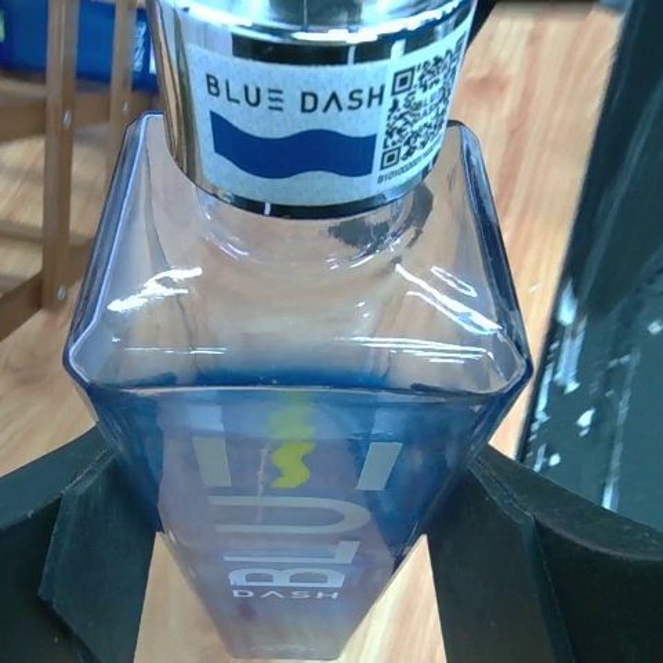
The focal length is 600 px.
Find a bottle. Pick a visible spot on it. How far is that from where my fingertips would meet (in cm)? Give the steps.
Where the fingertips would meet: pixel (295, 412), depth ≈ 14.9 cm
Bottle: pixel (297, 359), depth ≈ 7.6 cm
Ahead = object depth - fingertip depth = 7.6 - 14.9 = -7.3 cm
Right of the fingertips ≈ 0.1 cm
Down from the fingertips ≈ -1.6 cm
Distance = √(ahead² + right² + down²) = √((-7.3)² + 0.1² + (-1.6)²) = 7.5 cm
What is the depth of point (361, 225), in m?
0.08
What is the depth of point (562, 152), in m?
0.56
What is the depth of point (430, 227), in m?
0.09
